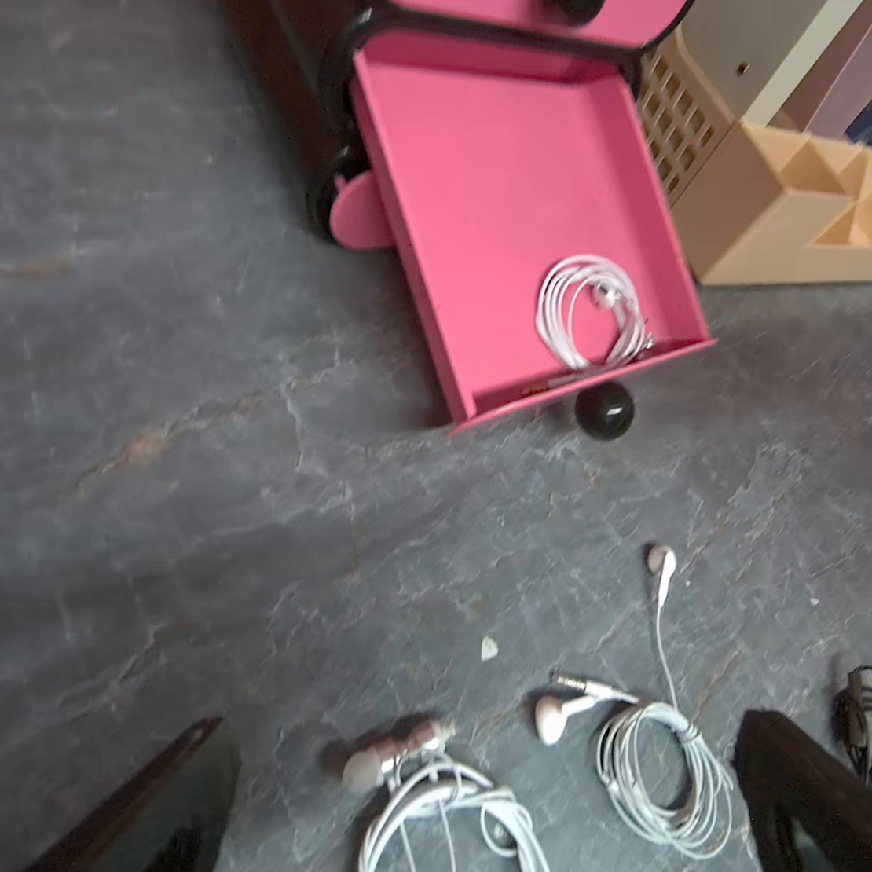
Move the end effector until it points at the pink drawer at (502,132) — how far in each direction, sideways and vertical? In cm, please. Round it. Positive means right and up.
(1, 10)
Does the white earbud at (659,560) appear on the left or right relative to the tool tip?
right
how far forward along the approach axis is the pink drawer at (502,132) relative to the finger tips
In cm, please. Round it.
27
